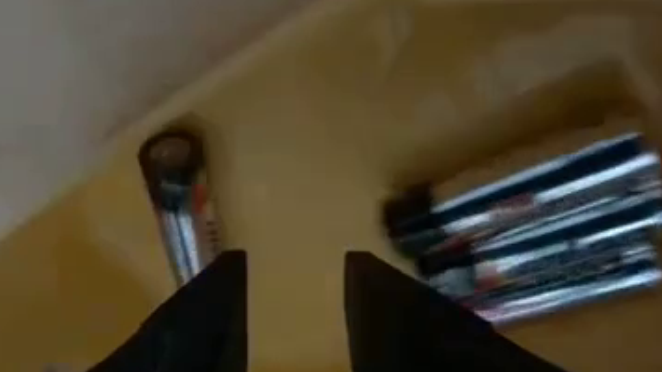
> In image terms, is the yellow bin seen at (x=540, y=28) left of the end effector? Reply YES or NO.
NO
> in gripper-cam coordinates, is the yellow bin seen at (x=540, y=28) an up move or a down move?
up
